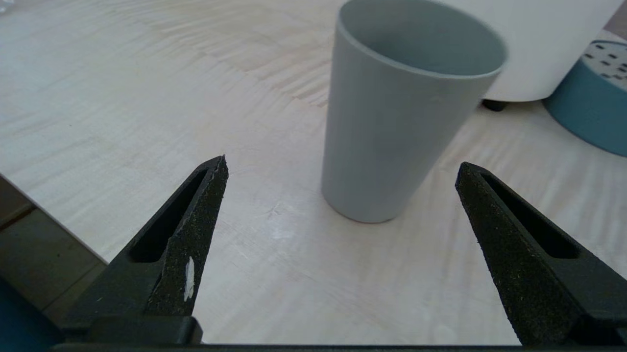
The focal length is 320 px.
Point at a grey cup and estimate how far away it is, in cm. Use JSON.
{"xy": [401, 113], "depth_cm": 13.8}
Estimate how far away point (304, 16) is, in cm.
41.1
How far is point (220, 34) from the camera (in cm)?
35.9
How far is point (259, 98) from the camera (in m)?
0.286
